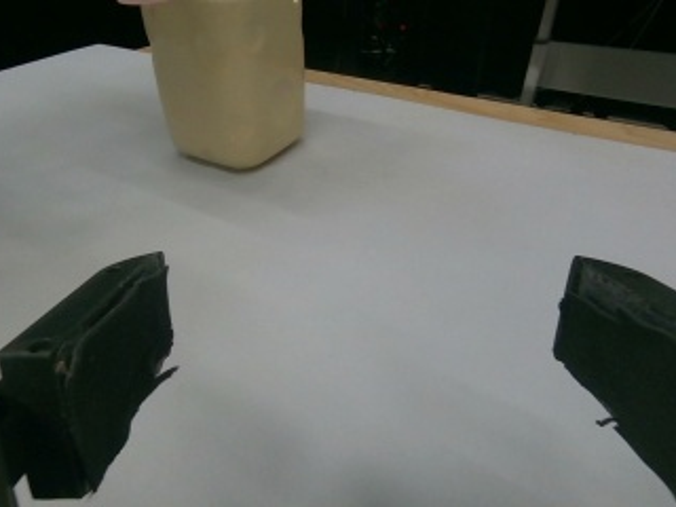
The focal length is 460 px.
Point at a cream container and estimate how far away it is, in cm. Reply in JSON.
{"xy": [229, 81], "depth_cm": 27.7}
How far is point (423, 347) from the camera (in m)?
0.20
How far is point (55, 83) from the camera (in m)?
0.49
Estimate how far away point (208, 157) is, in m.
0.32
